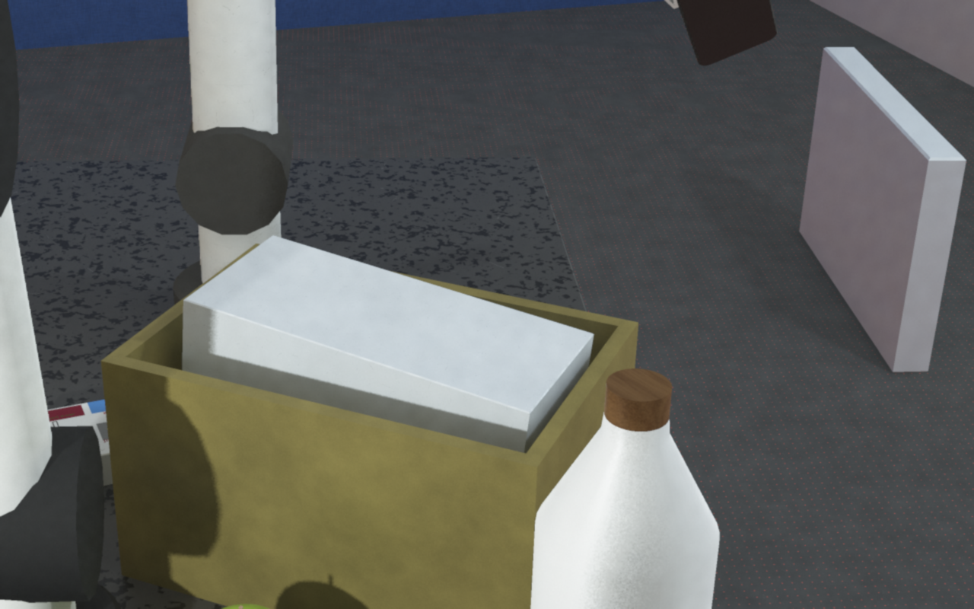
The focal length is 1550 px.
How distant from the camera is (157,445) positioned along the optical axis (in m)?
1.007

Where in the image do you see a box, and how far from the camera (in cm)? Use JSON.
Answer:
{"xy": [381, 345], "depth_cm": 99.0}

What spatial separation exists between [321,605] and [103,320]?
19.62 inches

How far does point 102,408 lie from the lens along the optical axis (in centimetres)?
121.5

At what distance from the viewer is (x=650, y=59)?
4250mm

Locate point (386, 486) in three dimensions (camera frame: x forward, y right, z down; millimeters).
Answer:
(948, -61, 112)

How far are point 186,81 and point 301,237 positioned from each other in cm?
252.4

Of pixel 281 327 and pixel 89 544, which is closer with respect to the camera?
pixel 89 544

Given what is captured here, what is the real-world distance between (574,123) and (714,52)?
237.7 cm

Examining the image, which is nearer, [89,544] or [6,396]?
[6,396]

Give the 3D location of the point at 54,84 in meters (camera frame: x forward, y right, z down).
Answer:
(3.931, -1.100, -0.560)

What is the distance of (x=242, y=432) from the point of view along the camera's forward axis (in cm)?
97.4

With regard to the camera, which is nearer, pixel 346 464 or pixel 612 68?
pixel 346 464

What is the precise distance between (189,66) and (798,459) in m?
2.254

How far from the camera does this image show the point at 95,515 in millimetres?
946

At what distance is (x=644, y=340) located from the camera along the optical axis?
2.789m

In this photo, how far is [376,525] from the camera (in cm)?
96.4

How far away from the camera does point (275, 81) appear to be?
132.2 cm
